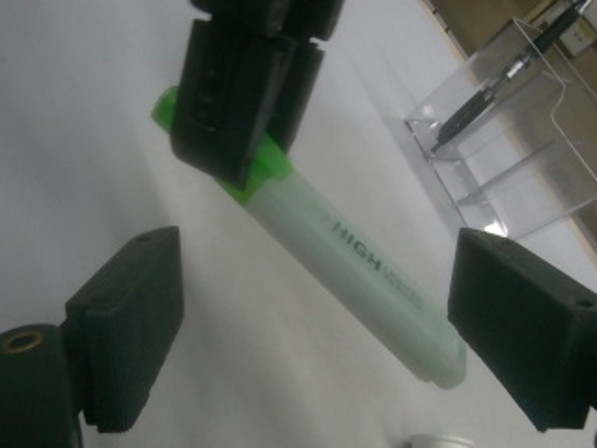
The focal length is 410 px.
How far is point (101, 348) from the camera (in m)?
0.063
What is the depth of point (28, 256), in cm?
14.0
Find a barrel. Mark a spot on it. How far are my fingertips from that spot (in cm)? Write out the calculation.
Where the fingertips would meet: at (311, 247), depth ≈ 11.2 cm
Barrel: at (351, 254), depth ≈ 11.9 cm
Ahead = object depth - fingertip depth = 11.9 - 11.2 = 0.7 cm
Right of the fingertips ≈ 1.2 cm
Down from the fingertips ≈ 0.2 cm
Total distance = √(ahead² + right² + down²) = √(0.7² + 1.2² + 0.2²) = 1.4 cm
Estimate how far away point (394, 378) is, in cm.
19.8
